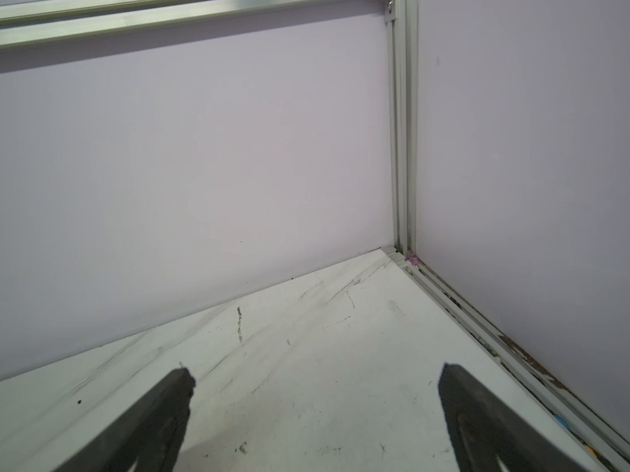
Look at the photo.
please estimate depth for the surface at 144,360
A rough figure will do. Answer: 38 cm
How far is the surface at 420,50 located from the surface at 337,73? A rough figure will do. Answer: 12 cm
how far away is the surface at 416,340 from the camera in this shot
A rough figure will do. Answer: 33 cm
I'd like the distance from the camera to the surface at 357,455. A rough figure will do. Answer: 25 cm
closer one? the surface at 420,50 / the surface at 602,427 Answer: The surface at 602,427
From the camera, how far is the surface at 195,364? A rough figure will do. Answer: 36 cm
